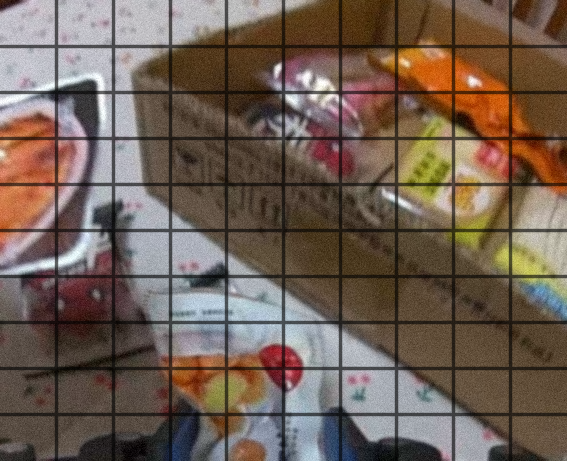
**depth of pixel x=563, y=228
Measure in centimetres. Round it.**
26cm from the camera.

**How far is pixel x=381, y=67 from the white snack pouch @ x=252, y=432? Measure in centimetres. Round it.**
Approximately 27cm.

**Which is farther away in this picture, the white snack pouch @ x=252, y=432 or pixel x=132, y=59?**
That would be pixel x=132, y=59.

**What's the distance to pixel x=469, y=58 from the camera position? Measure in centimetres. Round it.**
Approximately 37cm.

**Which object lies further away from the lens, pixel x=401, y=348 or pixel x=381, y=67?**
Pixel x=381, y=67 is further away.

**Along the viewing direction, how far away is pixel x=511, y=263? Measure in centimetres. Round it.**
Maybe 23cm.

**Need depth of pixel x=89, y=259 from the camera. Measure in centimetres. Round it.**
I'd estimate 23cm.

